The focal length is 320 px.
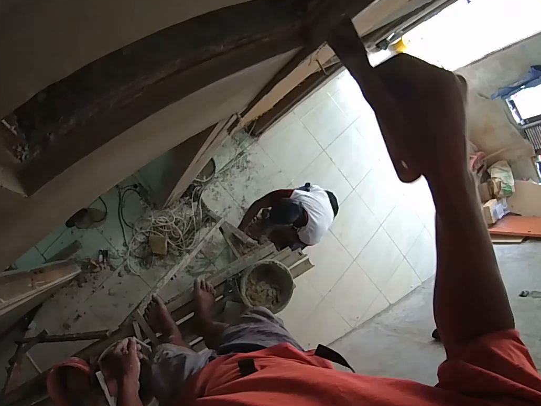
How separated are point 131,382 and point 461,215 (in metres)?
0.64

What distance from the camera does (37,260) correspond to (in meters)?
1.79

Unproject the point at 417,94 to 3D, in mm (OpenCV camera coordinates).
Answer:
(125, -94, 247)

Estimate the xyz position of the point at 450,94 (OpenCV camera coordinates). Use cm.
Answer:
(15.0, -9.2, 23.0)

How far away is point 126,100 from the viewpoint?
0.847 feet

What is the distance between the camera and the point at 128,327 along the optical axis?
1141 mm

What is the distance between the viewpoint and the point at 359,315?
2.79 meters

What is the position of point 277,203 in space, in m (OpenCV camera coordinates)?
(0.047, 0.007, 2.153)

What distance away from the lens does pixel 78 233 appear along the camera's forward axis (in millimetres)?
2035

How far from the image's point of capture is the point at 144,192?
212.6cm

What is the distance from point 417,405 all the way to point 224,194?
2303 millimetres

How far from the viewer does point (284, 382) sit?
0.34 m

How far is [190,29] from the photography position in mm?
270

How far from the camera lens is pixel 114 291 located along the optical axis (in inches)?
80.14
